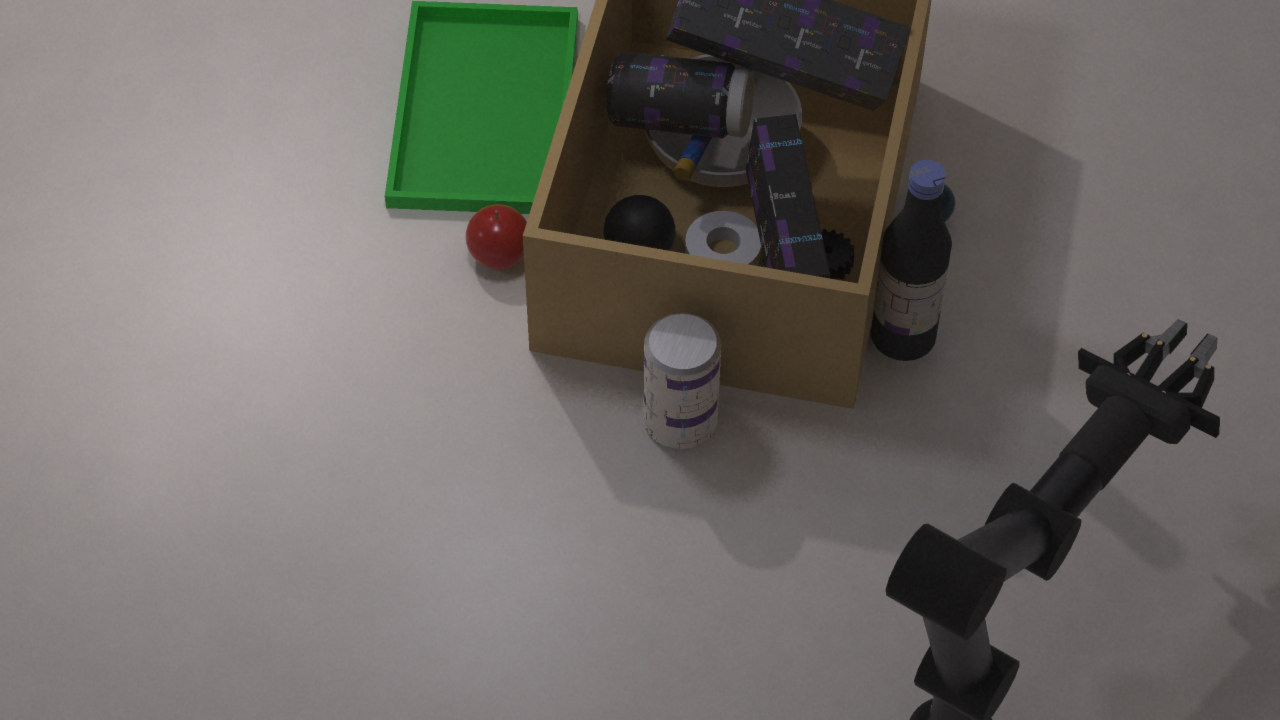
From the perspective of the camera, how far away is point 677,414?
2176mm

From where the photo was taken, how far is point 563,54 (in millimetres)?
2493

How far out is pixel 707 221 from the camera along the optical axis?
2347mm

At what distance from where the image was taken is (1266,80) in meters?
2.480

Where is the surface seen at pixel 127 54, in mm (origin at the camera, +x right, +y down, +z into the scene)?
(-510, -304, 2495)

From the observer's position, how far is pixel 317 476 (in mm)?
2208

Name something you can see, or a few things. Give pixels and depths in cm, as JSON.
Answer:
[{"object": "jar", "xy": [680, 95], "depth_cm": 230.5}, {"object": "bottle", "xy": [913, 269], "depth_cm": 217.1}]

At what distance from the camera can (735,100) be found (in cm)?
229.8

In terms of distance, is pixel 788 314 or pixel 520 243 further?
pixel 520 243

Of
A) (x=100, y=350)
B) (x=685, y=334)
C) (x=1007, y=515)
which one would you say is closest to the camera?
(x=1007, y=515)

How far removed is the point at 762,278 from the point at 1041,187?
40.5 centimetres

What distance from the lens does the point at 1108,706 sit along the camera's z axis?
2080 mm

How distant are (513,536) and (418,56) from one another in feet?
1.855

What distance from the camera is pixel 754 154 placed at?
7.462ft

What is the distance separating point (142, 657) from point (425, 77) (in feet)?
2.224

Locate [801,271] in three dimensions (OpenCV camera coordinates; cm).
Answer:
(14.1, -7.7, 218.8)

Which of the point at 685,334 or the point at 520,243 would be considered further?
the point at 520,243

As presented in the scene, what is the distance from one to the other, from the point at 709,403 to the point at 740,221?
239 mm
